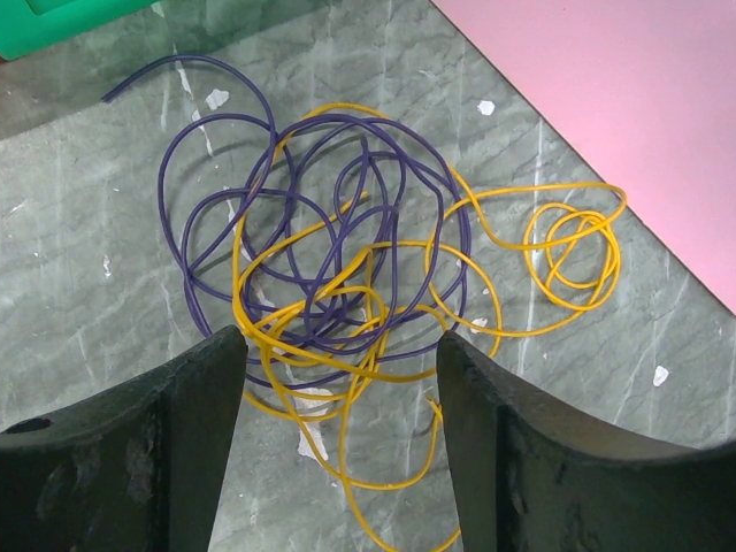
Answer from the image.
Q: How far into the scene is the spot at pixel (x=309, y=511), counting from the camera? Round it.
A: approximately 8 inches
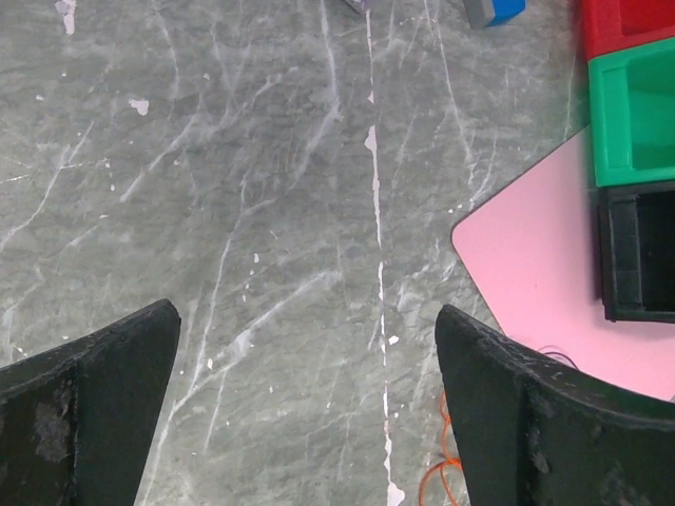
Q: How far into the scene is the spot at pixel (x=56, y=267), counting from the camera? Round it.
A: approximately 12 inches
